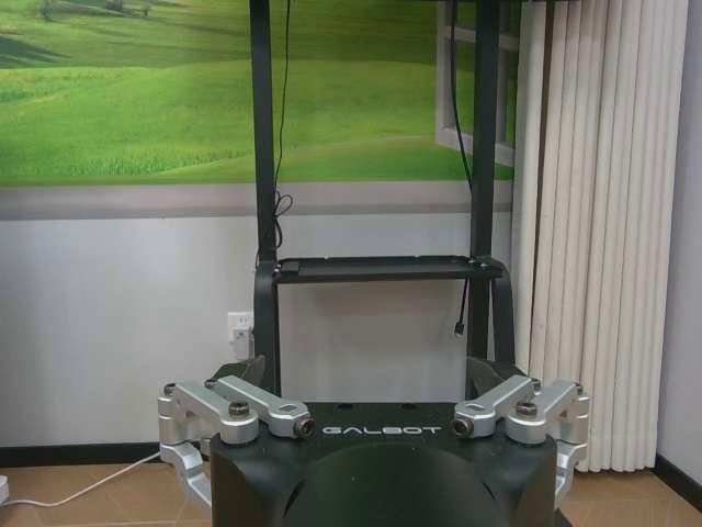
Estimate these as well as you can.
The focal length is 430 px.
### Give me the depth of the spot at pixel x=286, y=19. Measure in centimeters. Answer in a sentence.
The z-distance from the camera to the spot at pixel x=286, y=19 is 105.4 cm.

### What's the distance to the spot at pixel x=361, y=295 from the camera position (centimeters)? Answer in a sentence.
The distance between the camera and the spot at pixel x=361, y=295 comes out to 117.6 cm.

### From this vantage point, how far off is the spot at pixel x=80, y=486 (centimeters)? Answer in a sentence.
Looking through the camera, the spot at pixel x=80, y=486 is about 111.1 cm away.

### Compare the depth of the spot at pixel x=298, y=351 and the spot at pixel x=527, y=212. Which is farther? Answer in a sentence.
Of the spot at pixel x=298, y=351 and the spot at pixel x=527, y=212, the camera is farther from the spot at pixel x=298, y=351.

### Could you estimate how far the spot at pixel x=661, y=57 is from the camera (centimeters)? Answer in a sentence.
The camera sees the spot at pixel x=661, y=57 at a depth of 96.7 cm.

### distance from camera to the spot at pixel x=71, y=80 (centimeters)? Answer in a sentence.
Along the camera's viewing axis, the spot at pixel x=71, y=80 is 105.4 cm out.

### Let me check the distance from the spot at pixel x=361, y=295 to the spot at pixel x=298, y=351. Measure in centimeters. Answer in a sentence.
The straight-line distance between the spot at pixel x=361, y=295 and the spot at pixel x=298, y=351 is 23.4 cm.

